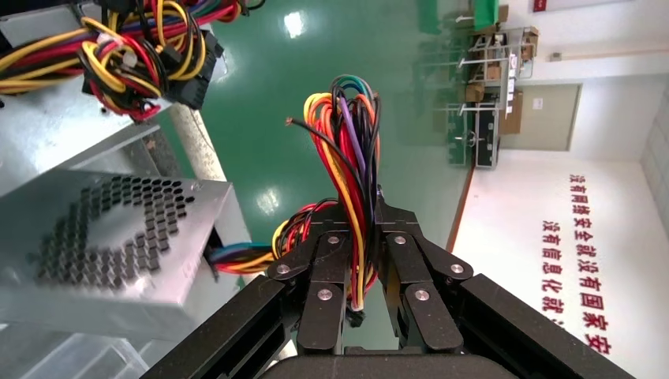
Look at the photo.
what is distance of the spot at pixel column 411, row 322 to the camera
A. 0.085 m
B. 0.058 m
Answer: A. 0.085 m
Report the depth value at the spot at pixel column 289, row 281.
A. 0.232 m
B. 0.152 m
C. 0.100 m
D. 0.353 m
Answer: C. 0.100 m
Has the spot at pixel column 484, row 292 got more than 0.05 m of space between it and the camera?
A. Yes
B. No
Answer: A. Yes
